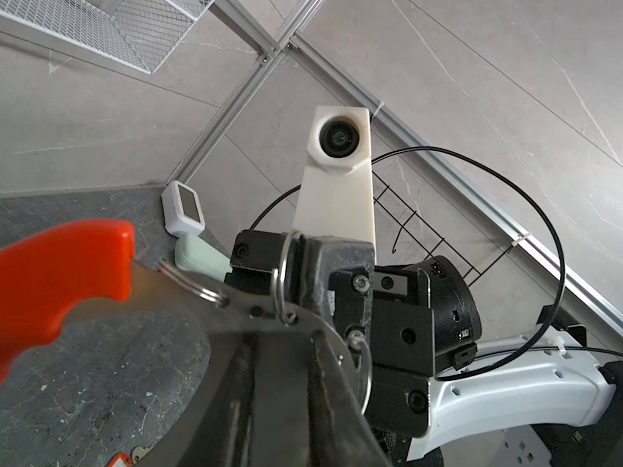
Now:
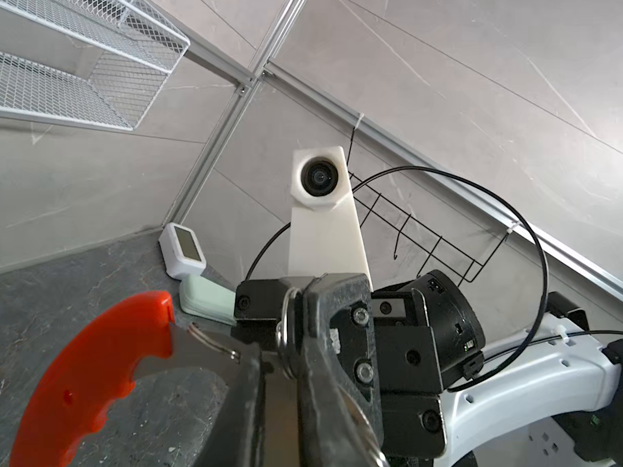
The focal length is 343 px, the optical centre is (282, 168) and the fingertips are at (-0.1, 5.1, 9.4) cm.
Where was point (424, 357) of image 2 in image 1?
[419, 337]
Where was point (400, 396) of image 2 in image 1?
[389, 371]
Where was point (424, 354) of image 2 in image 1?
[420, 335]
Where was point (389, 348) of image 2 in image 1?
[385, 322]
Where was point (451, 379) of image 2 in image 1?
[441, 365]
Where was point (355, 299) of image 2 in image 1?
[358, 264]
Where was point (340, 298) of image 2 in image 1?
[343, 257]
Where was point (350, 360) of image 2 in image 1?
[344, 324]
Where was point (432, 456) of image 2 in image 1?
[412, 435]
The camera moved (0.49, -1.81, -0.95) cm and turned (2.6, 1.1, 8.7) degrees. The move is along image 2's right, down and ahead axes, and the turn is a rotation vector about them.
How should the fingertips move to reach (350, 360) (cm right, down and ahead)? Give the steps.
In image 1: (344, 324)
Lens distortion: small, but non-square pixels can throw off triangulation
Depth by eye ~ 14.8 cm
Right of the camera ~ 2.9 cm
Down from the camera ~ 7.8 cm
From the fingertips = (right, down, depth) - fingertips = (2.9, 7.8, 14.8) - (-0.1, 5.1, 9.4) = (3.0, 2.7, 5.4) cm
Between the fingers? no
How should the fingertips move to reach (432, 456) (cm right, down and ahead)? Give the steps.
In image 1: (412, 435)
Lens distortion: small, but non-square pixels can throw off triangulation
Depth by eye ~ 13.7 cm
Right of the camera ~ 6.0 cm
Down from the camera ~ 10.8 cm
From the fingertips = (right, down, depth) - fingertips = (6.0, 10.8, 13.7) - (-0.1, 5.1, 9.4) = (6.1, 5.7, 4.3) cm
Between the fingers? no
